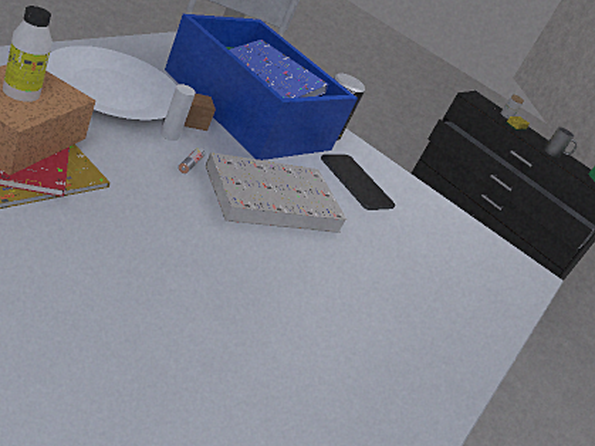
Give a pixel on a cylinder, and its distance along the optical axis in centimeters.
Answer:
[178, 112], 106.3 centimeters

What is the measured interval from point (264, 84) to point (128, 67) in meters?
0.277

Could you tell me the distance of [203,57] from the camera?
3.945ft

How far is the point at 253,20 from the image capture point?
52.89 inches

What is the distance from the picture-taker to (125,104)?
3.670 feet

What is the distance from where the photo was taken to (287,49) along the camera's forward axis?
131.2cm

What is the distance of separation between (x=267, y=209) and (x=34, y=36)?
0.395 metres

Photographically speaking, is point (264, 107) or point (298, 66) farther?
point (298, 66)

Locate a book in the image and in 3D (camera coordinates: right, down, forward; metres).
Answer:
[280, 71], at (-0.032, -0.280, 1.221)

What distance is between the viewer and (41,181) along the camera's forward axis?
33.70 inches

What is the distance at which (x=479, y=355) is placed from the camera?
968mm

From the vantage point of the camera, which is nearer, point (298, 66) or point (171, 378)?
point (171, 378)

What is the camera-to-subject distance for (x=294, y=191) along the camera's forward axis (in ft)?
3.506

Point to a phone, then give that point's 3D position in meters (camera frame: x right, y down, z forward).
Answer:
[358,182], at (0.111, -0.075, 1.218)

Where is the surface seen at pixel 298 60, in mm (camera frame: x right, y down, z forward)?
(2, -320, 1297)

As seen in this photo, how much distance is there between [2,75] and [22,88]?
63 mm

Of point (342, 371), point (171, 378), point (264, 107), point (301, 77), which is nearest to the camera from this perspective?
point (171, 378)

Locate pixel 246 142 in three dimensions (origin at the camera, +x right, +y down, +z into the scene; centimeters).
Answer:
(-9.0, -14.1, 116.4)

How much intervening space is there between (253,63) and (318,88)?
13.0 cm

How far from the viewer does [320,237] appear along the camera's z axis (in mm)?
1043
